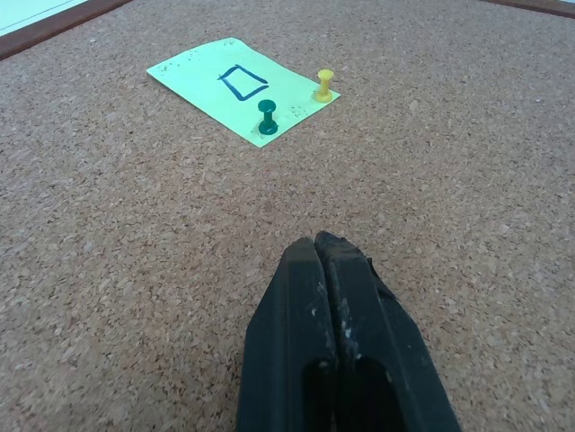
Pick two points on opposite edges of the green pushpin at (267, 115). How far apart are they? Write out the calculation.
Actual size ≈ 1.4 cm
Edges: (267, 100), (267, 134)
Apparent size = 134 - 100 = 34 px
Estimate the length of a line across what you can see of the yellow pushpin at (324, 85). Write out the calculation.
Actual size ≈ 1.4 cm
Edges: (323, 102), (326, 69)
Apparent size = √((326 - 323)² + (102 - 69)²) = 33 px
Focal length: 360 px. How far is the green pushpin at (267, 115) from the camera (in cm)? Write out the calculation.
Depth = focal length × actual size / apparent size = 360 × 1.4 / 34 = 14.8 cm
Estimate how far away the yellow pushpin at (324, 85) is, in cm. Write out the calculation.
Depth = focal length × actual size / apparent size = 360 × 1.4 / 33 = 15.3 cm
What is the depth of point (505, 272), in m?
0.11
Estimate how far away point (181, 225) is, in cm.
11.4
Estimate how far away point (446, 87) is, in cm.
16.6
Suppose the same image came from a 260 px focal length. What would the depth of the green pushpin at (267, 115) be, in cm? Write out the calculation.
Depth = focal length × actual size / apparent size = 260 × 1.4 / 34 = 10.7 cm
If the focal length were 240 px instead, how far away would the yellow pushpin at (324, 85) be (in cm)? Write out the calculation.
Depth = focal length × actual size / apparent size = 240 × 1.4 / 33 = 10.2 cm
